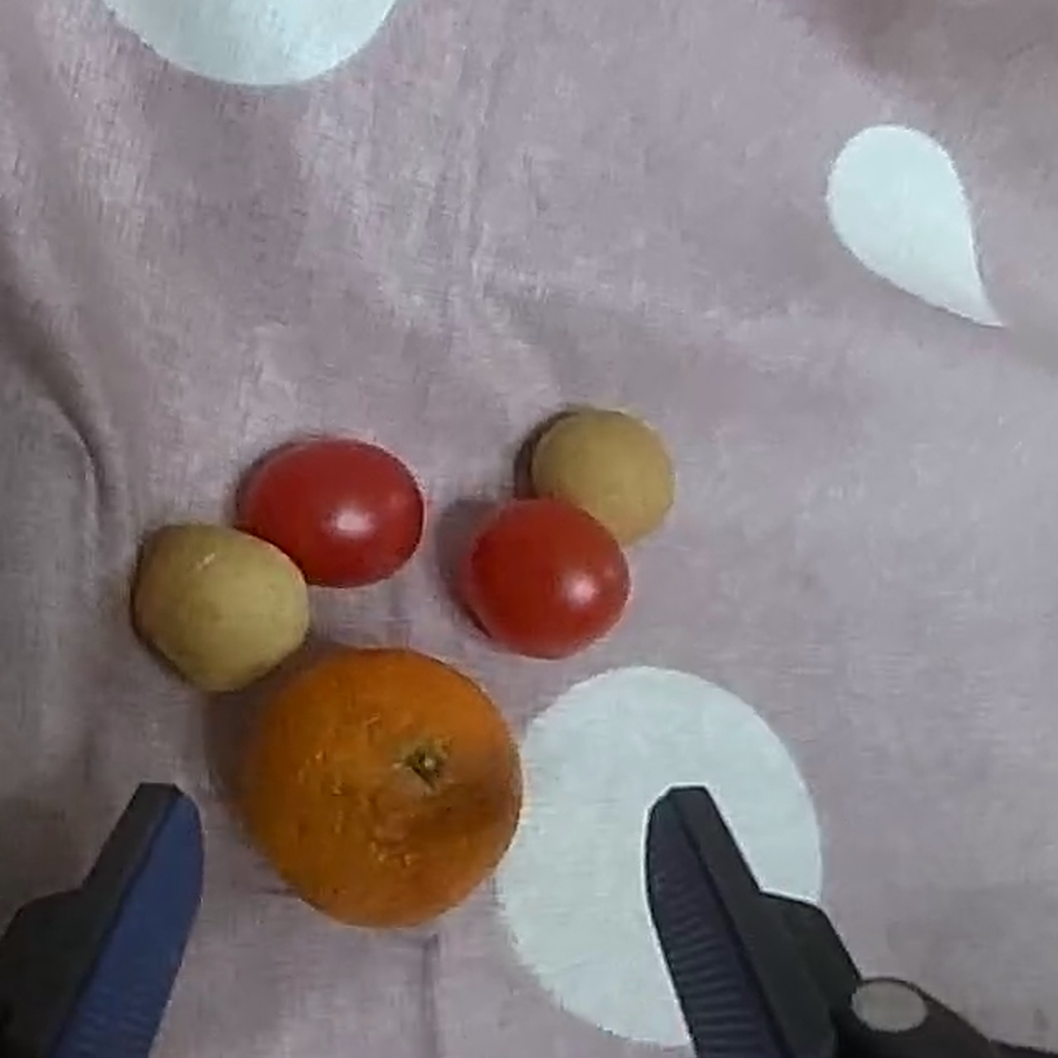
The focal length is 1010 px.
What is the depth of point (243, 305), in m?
0.165
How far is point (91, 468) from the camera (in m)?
0.145
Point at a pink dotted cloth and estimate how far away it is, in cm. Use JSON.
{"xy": [271, 220], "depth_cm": 16.0}
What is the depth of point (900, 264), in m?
0.238
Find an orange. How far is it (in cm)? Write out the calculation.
Location: (383, 786)
Opposite edges: (249, 713), (504, 855)
Span in pixels = sqrt((504 - 249)**2 + (855 - 713)**2) = 292 px
Real span ~ 4.1 cm
Depth = focal length * real span / span in pixels = 1010 * 4.1 / 292 = 14.2 cm
